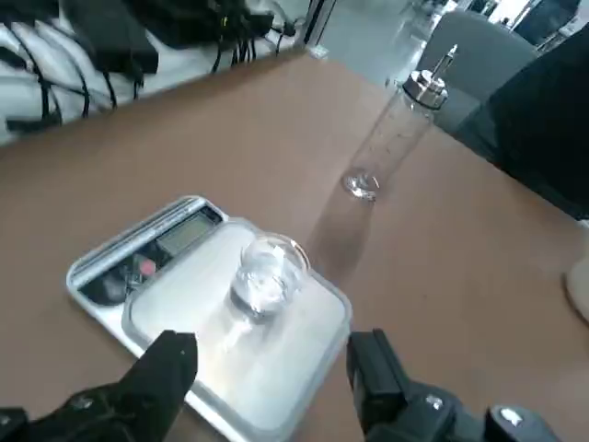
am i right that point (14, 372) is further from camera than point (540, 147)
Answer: No.
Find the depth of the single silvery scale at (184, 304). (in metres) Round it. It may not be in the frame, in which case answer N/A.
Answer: 0.27
